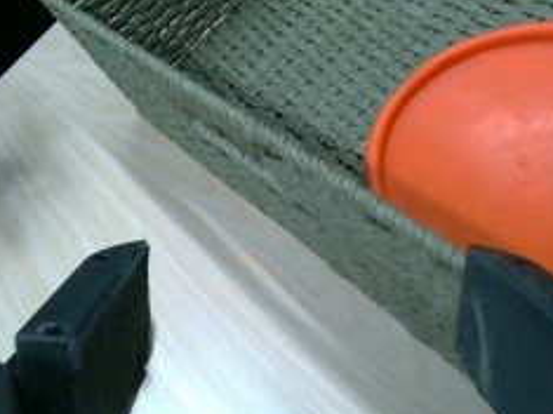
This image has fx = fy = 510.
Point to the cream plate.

I can't spot any cream plate.

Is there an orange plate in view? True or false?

True.

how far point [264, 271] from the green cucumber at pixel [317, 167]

This photo doesn't show any green cucumber.

